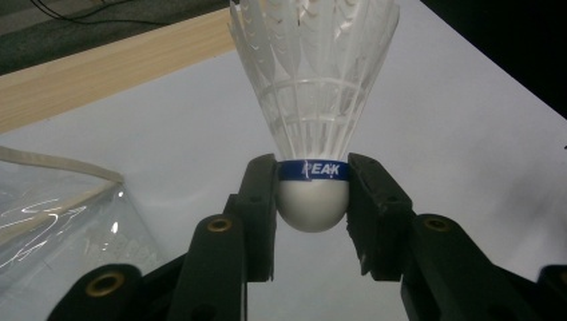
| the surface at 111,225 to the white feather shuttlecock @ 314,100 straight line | 26 centimetres |
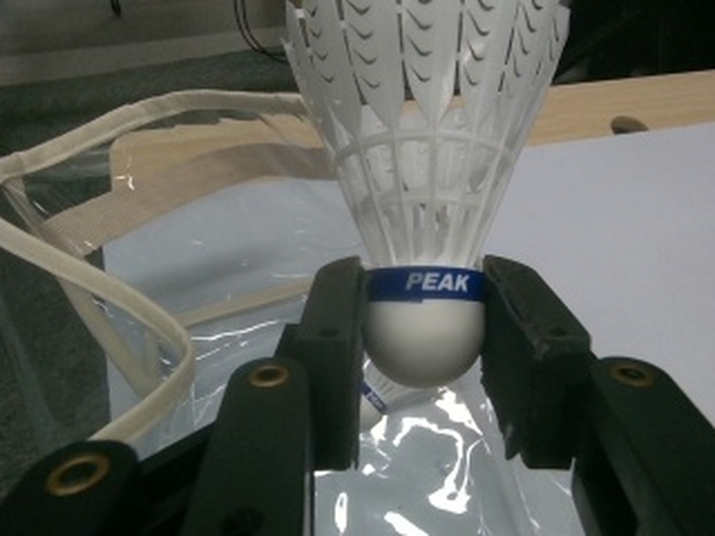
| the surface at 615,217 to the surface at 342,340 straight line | 45 centimetres |
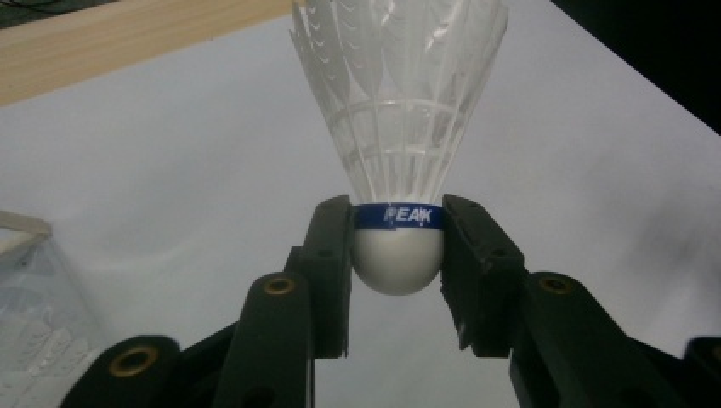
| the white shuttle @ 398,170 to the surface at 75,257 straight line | 23 centimetres |
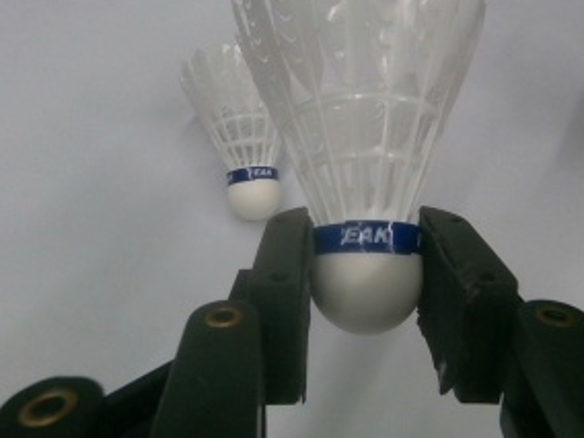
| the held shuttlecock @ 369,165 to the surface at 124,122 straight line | 21 centimetres |
